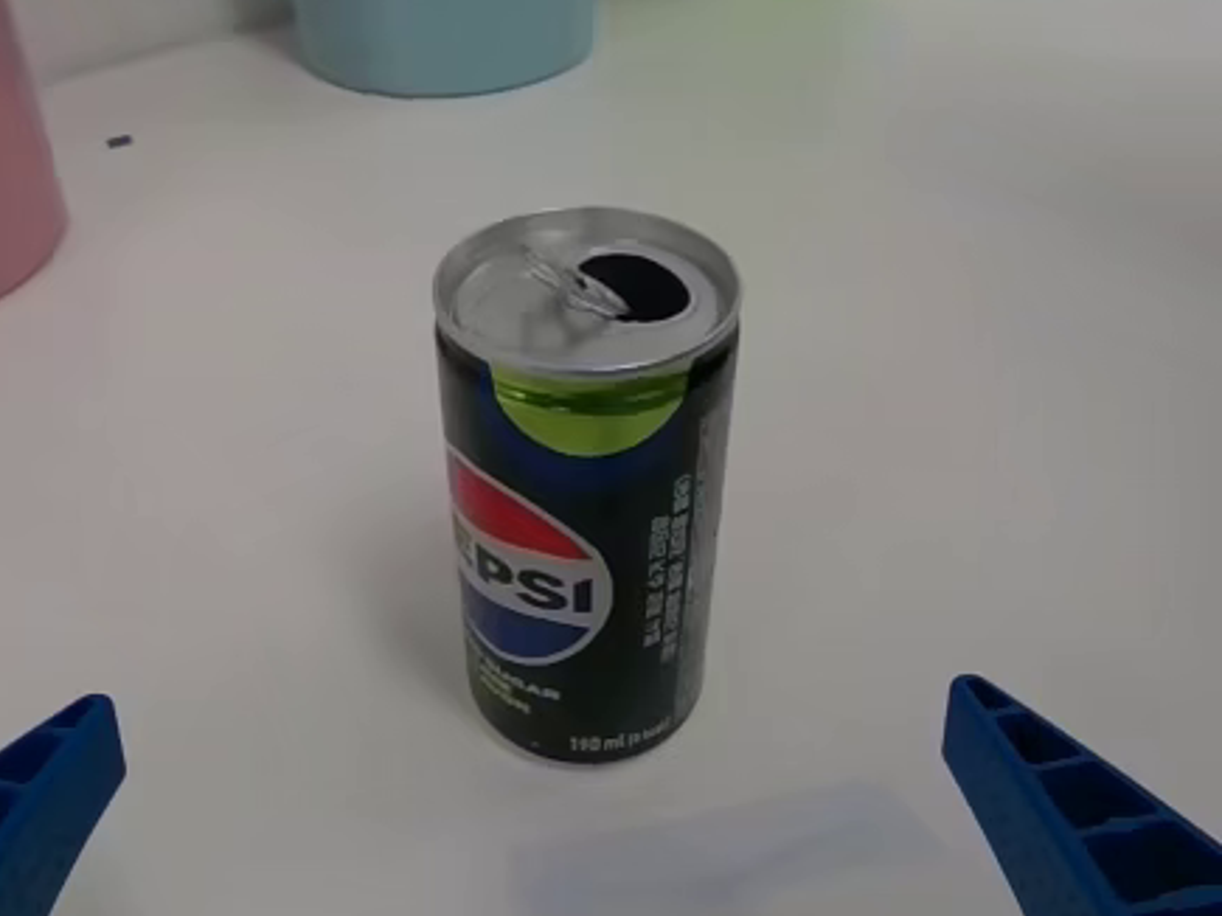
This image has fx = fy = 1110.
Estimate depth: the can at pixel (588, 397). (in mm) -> Looking through the camera, the can at pixel (588, 397) is about 170 mm away.
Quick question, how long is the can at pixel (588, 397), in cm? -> The object referred to as the can at pixel (588, 397) is roughly 11.1 cm long.
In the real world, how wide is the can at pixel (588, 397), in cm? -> To grasp the can at pixel (588, 397), the gripper must open about 4.8 cm.
